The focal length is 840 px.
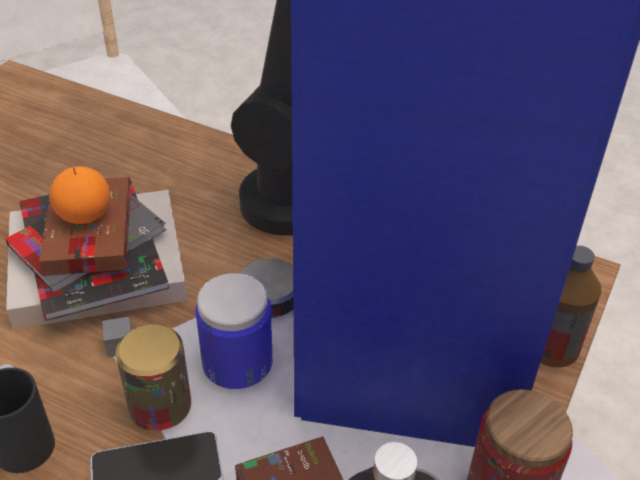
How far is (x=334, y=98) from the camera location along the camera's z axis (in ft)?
2.232

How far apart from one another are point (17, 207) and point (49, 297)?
262 millimetres

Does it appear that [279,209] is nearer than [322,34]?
No

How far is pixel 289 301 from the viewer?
109.5cm

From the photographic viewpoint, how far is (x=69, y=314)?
3.462 feet

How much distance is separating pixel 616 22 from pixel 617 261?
1.668m

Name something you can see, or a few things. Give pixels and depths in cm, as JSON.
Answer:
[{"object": "block", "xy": [115, 333], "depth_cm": 104.1}]

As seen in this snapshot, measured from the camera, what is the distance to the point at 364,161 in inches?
28.27

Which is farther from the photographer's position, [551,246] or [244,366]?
[244,366]

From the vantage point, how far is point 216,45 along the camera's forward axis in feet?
9.558

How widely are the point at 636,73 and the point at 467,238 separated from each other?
233.5 centimetres

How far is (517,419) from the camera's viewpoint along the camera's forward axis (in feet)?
2.673

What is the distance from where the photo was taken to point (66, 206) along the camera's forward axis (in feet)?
3.469

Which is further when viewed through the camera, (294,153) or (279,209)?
(279,209)

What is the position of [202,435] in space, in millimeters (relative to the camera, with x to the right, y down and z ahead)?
(-135, 224, 964)

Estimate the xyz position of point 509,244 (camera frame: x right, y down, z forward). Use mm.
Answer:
(170, 4, 753)

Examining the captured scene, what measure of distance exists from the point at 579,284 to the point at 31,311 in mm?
677

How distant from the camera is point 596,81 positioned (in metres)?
0.631
